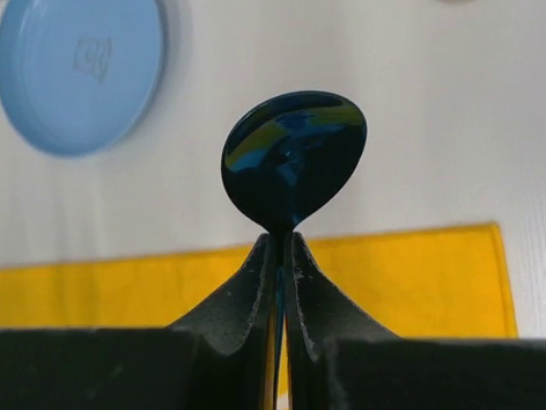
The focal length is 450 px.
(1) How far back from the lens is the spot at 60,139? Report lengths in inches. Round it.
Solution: 17 in
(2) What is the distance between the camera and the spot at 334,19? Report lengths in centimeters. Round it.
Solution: 35 cm
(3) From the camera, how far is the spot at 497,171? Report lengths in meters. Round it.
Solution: 0.31 m
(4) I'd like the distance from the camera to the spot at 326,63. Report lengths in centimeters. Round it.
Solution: 35 cm
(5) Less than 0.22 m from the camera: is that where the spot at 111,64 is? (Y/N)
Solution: N
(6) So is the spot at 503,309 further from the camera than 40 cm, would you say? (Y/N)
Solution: N
